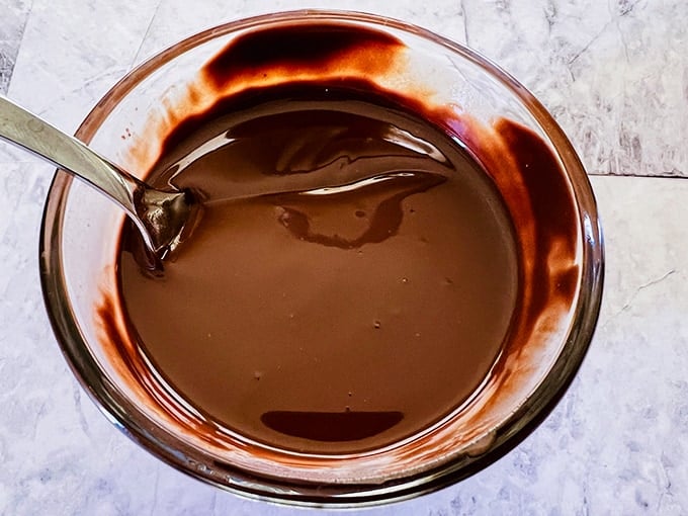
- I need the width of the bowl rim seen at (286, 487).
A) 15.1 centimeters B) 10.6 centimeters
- A
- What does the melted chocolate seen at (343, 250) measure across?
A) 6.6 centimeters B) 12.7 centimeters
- B
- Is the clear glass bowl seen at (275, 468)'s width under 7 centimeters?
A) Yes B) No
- B
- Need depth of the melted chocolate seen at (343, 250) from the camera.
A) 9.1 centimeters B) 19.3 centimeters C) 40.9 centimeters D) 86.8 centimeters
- C
